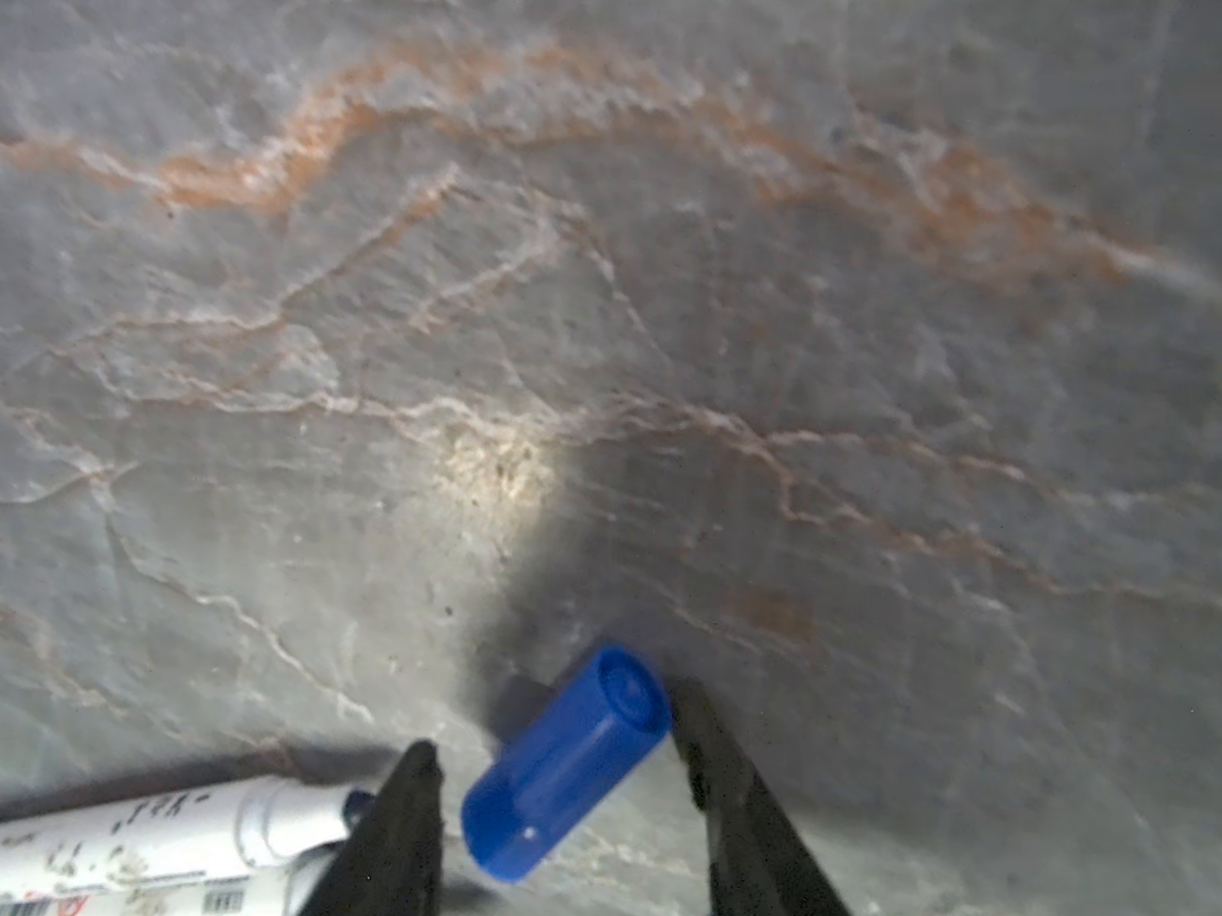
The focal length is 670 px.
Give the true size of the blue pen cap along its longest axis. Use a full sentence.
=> From one end to the other, the blue pen cap is roughly 3.3cm.
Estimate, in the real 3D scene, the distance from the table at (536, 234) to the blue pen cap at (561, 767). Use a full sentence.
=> As the crow flies, the table to the blue pen cap is 6.4cm.
